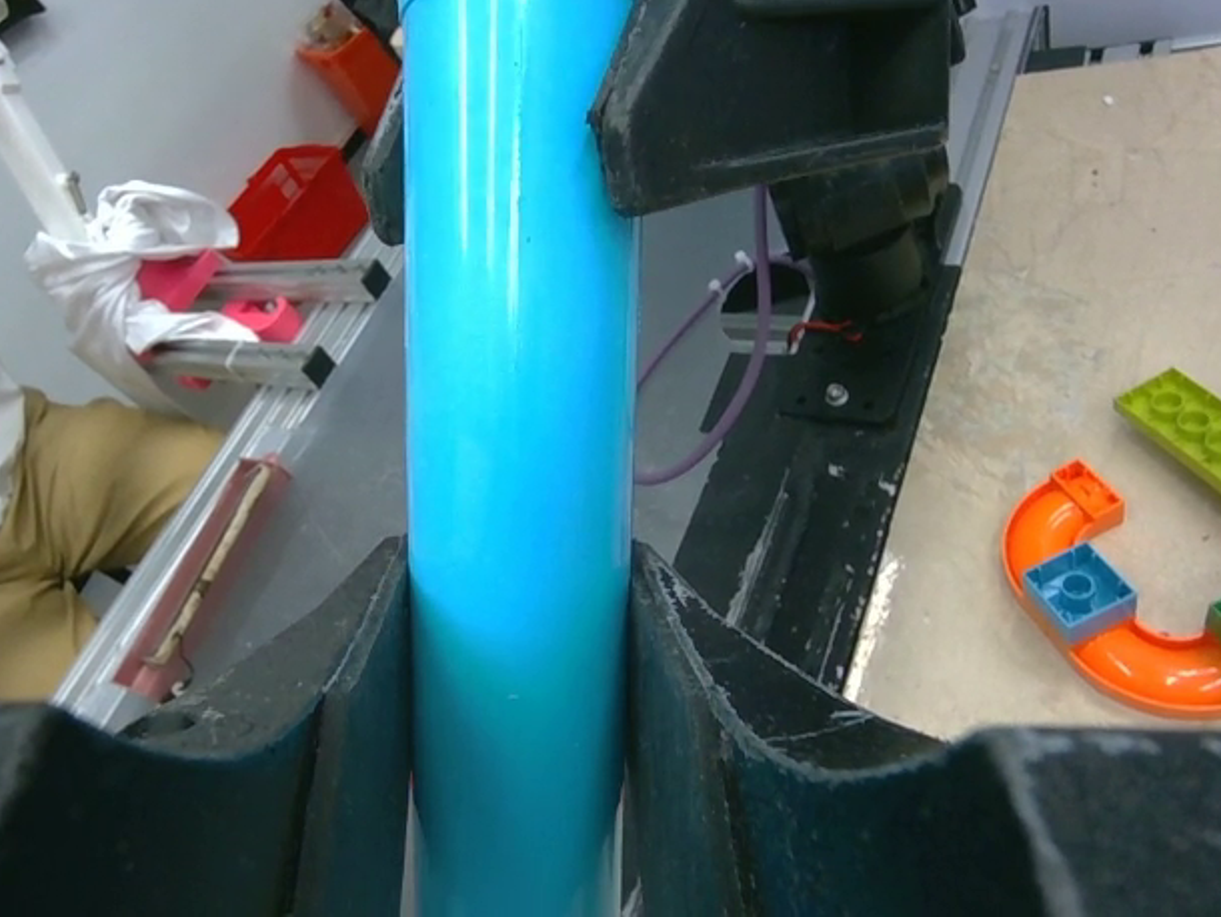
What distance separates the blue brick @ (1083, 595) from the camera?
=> about 37.1 centimetres
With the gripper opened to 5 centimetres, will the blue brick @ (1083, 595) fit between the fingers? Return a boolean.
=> true
